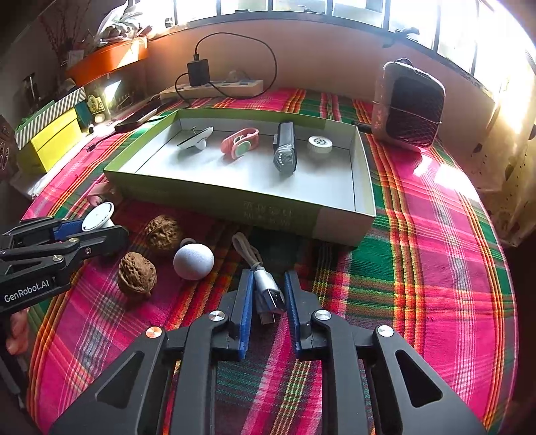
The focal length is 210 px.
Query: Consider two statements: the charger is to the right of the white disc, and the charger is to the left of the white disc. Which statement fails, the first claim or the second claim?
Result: the first claim
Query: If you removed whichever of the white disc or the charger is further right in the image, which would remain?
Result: the charger
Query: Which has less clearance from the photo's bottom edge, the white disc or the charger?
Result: the white disc
